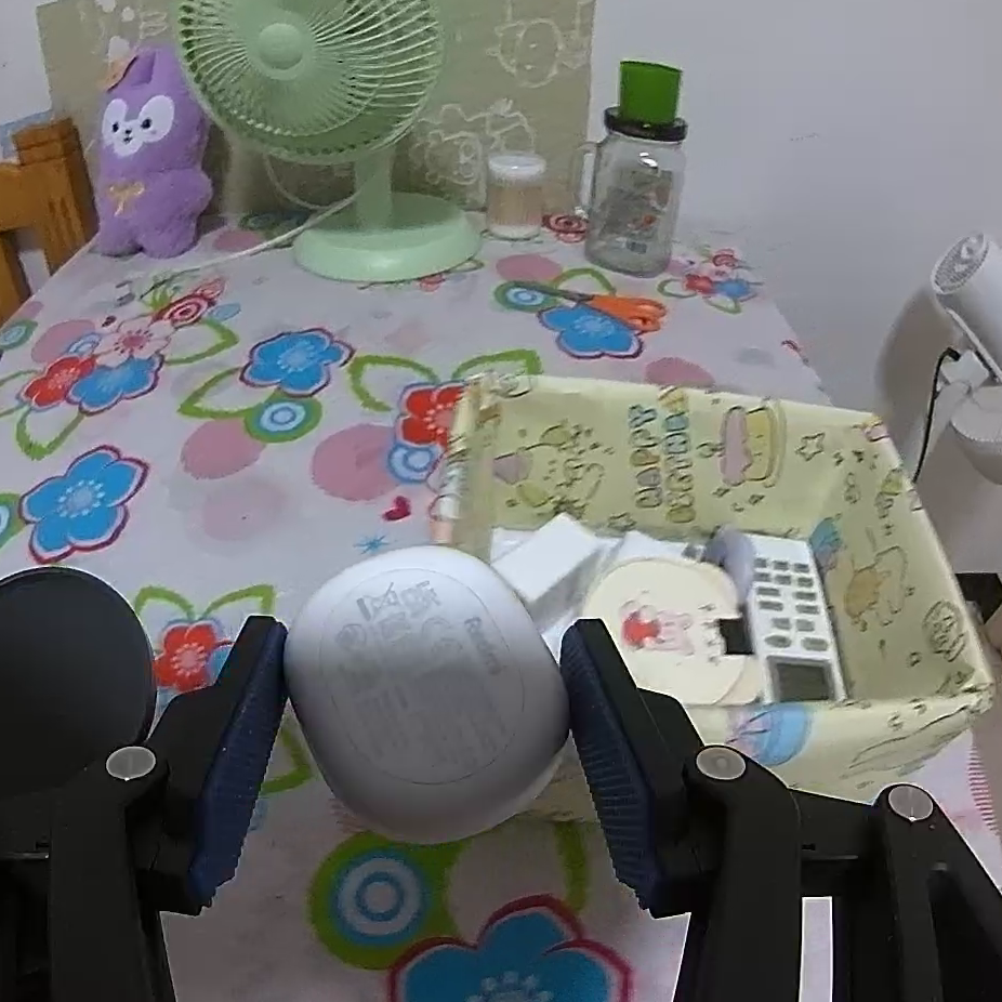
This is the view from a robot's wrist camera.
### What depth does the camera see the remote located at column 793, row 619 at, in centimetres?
25.8 cm

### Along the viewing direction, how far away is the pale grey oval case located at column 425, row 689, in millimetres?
103 mm

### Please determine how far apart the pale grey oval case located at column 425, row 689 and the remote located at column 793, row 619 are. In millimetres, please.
227 mm

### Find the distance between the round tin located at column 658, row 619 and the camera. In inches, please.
9.7 in

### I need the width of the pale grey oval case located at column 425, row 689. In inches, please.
1.7 in

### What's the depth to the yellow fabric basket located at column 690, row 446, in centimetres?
27.5 cm

